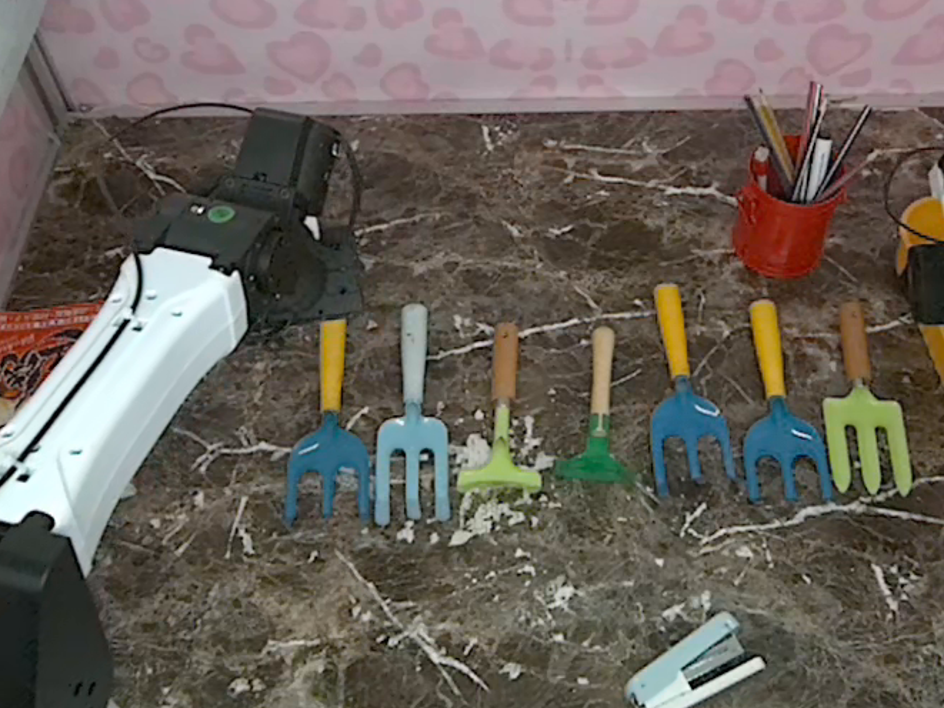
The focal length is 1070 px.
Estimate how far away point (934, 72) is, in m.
1.246
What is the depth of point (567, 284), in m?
1.080
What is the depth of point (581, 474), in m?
0.939
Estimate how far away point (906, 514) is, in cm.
92.5
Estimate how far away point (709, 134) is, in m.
1.213
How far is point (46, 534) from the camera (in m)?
0.449
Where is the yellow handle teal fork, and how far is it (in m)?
(324, 448), 0.964 m
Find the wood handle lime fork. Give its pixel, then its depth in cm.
(861, 410), 98.5 cm
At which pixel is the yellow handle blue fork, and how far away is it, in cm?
(684, 414), 97.9 cm
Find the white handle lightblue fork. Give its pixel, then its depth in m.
(413, 434), 0.972 m
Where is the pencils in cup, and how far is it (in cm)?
(824, 169), 103.5 cm
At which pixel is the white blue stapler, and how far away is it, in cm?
(711, 658), 82.9 cm
